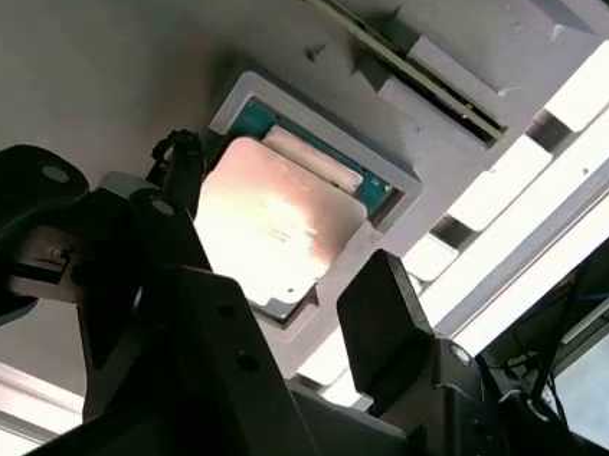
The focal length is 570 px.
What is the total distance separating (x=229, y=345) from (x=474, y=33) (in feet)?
0.357

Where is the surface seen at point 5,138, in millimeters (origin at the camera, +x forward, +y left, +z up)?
(151, 83, 25)

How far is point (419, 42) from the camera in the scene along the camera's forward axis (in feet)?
0.415

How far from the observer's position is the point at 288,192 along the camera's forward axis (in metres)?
0.150

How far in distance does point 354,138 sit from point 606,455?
1650mm

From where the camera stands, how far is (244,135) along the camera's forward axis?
0.143 meters

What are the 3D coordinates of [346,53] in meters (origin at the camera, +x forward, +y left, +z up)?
(0.150, -0.010, 0.044)

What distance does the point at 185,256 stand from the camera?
104 mm

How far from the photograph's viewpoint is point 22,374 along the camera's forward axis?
0.201 m

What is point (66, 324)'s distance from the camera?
184 mm

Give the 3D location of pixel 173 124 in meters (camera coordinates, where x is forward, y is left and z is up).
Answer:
(0.154, 0.036, 0.028)

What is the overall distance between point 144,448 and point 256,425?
1.4 cm

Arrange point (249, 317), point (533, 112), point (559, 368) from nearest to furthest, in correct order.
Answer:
1. point (249, 317)
2. point (533, 112)
3. point (559, 368)

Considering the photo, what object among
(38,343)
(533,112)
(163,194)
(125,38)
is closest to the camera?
(163,194)

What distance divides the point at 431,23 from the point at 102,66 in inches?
3.30

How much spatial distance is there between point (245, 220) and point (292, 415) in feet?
0.269

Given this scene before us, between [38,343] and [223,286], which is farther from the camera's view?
[38,343]

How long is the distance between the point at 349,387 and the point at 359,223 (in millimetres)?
88

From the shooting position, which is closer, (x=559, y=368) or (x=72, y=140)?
(x=72, y=140)

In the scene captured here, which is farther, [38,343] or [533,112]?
[38,343]

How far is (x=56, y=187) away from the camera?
0.333 feet

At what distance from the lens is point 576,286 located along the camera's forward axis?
1.099 m

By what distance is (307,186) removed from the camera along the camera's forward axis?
0.150 m
